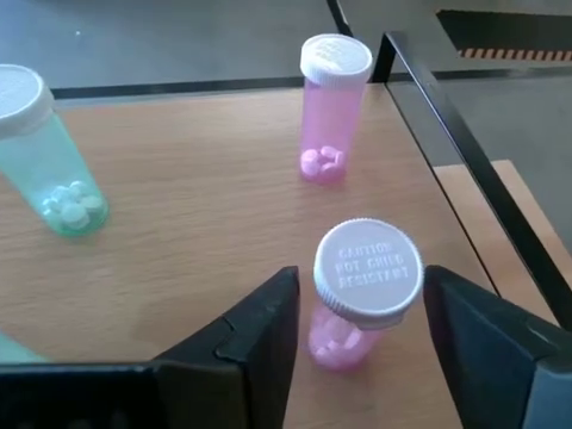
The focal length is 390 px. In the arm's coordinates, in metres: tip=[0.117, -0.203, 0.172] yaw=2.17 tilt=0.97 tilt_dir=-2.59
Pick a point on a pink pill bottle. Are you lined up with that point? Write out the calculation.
Pink pill bottle: at (360, 290)
Spot straight below the gripper: (369, 280)
Gap right in the picture ≈ -0.005 m
Gap up in the picture ≈ -0.011 m
Picture right, in the arm's axes = (cos(yaw), sin(yaw)) = (cos(2.17), sin(2.17)) = (-0.564, 0.826)
Picture up, in the arm's axes = (-sin(yaw), cos(yaw)) = (-0.826, -0.564)
Move = gap right × picture right + gap up × picture up = -0.005 × (-0.564, 0.826) + (-0.011) × (-0.826, -0.564) = (0.012, 0.002) m
New position = tip + move = (0.117, -0.203) + (0.012, 0.002) = (0.129, -0.201) m
Length of the move = √(0.012² + 0.002²) = 0.012 m
Lined up (within 0.02 m)? 0.012 < 0.02, so yes
